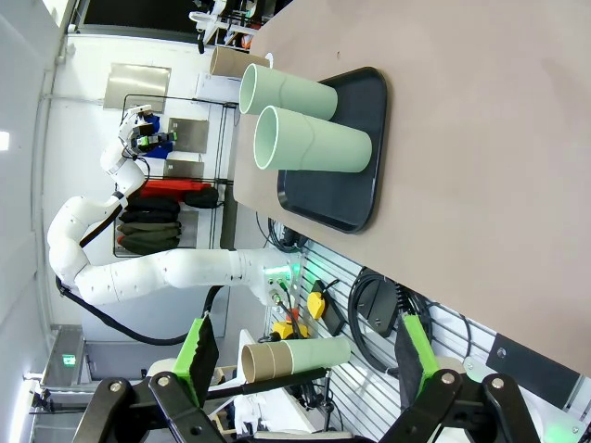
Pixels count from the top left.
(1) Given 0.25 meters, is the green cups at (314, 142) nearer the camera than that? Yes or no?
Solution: No.
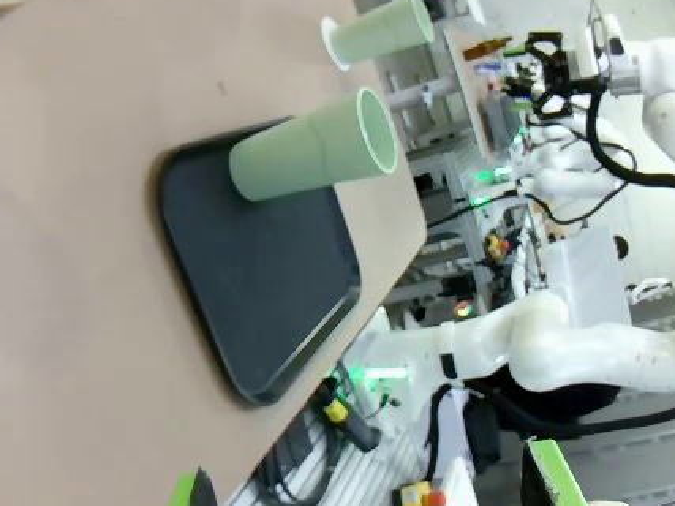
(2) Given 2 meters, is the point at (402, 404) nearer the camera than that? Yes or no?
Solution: Yes.
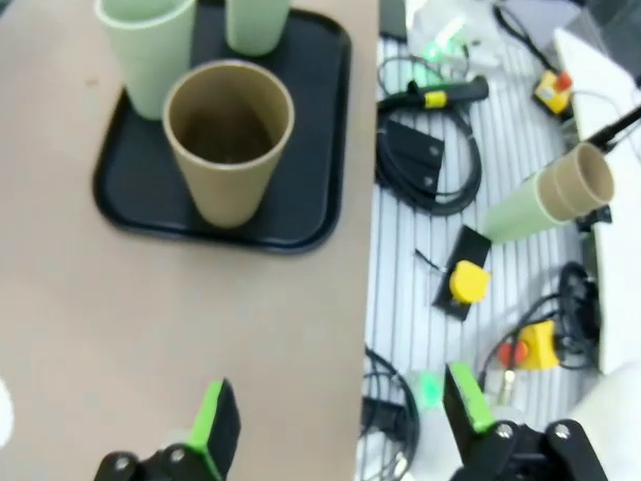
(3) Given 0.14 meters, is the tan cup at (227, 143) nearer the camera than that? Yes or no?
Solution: No.
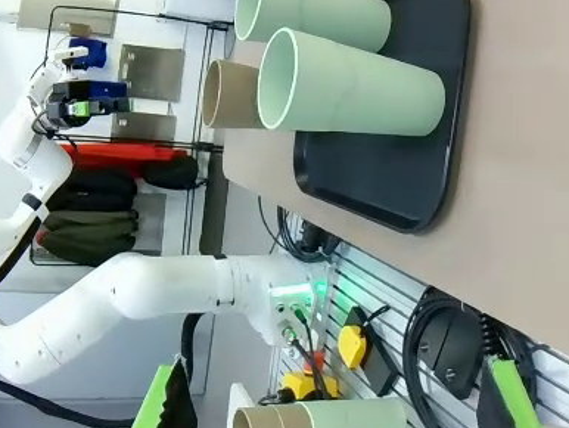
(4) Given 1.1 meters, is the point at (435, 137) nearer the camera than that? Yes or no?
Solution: Yes.
